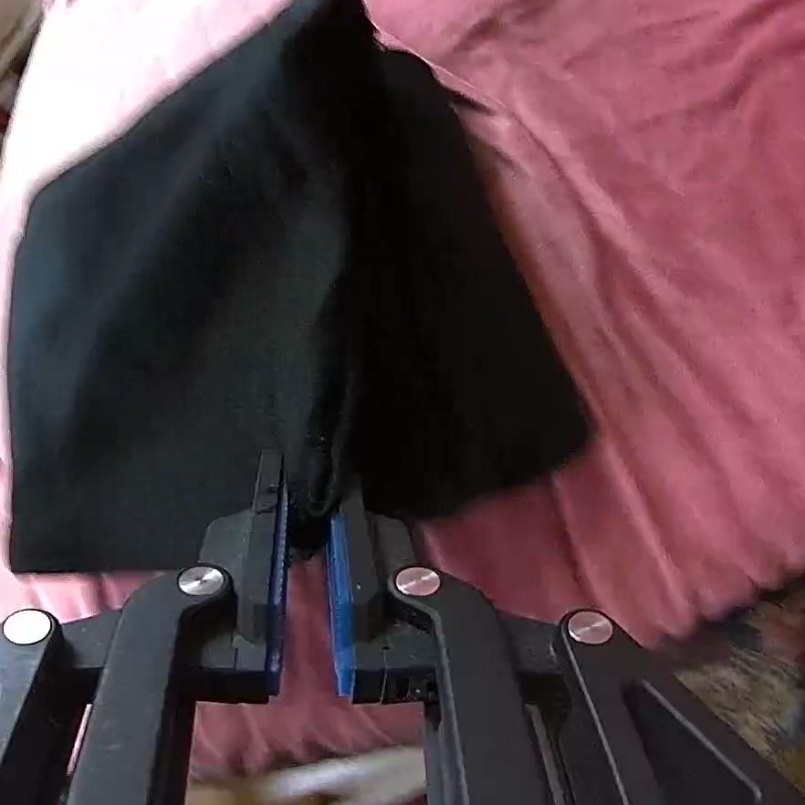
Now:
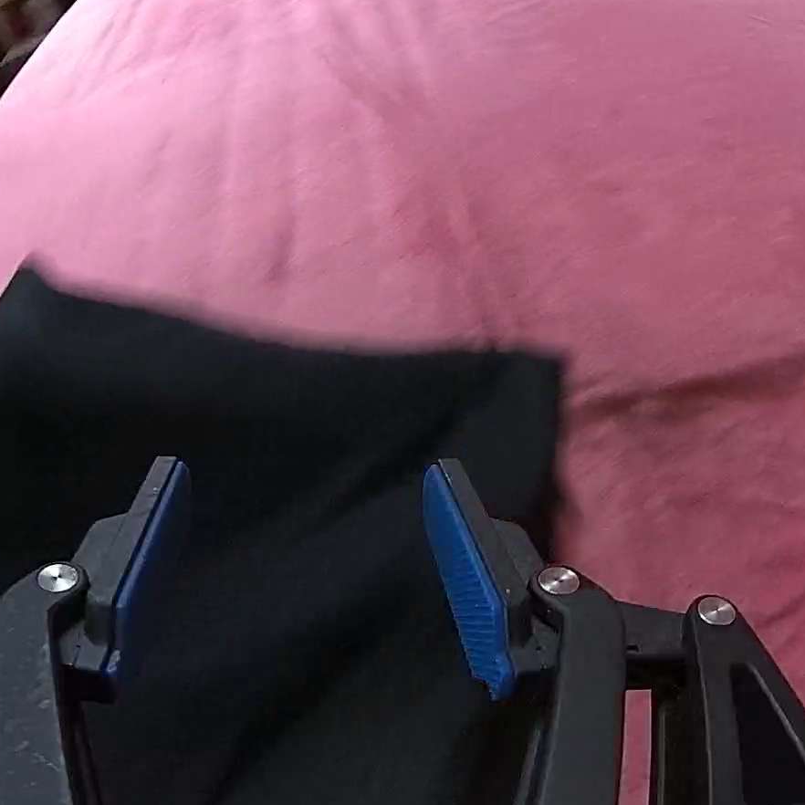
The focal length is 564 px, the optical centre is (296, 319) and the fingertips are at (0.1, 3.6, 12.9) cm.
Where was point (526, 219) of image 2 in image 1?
out of view
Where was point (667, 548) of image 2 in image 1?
[582, 94]
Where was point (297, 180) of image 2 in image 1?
[215, 47]
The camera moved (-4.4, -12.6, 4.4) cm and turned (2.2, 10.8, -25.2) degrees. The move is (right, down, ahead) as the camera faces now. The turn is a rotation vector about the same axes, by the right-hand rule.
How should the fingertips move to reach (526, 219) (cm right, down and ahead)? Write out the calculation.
Match in image 1: out of view, so can't triangulate
Depth: about 27.8 cm
Right of the camera: about 12.2 cm
Down from the camera: about -5.3 cm
From the fingertips = (right, down, depth) - fingertips = (12.2, -5.3, 27.8) - (0.1, 3.6, 12.9) = (12.1, -8.9, 14.9) cm
Between the fingers? no
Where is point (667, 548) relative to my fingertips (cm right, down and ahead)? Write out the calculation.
Match in image 1: (582, 94)
Lens distortion: too large to triangulate
Depth: about 17.4 cm
Right of the camera: about 14.7 cm
Down from the camera: about 9.1 cm
From the fingertips = (right, down, depth) - fingertips = (14.7, 9.1, 17.4) - (0.1, 3.6, 12.9) = (14.6, 5.5, 4.5) cm
Between the fingers? no
